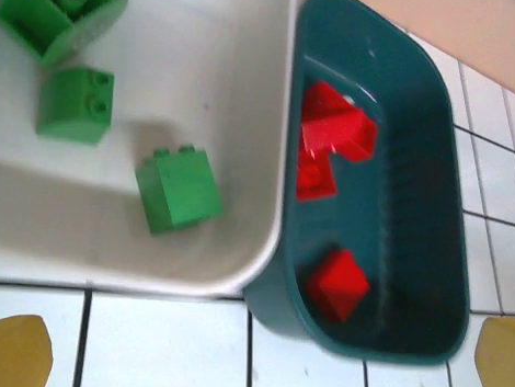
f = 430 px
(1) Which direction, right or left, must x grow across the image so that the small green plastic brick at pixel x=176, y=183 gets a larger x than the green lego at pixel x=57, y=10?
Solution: right
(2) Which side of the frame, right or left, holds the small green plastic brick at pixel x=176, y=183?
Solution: left
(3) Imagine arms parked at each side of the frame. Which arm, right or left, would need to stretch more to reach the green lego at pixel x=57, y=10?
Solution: right
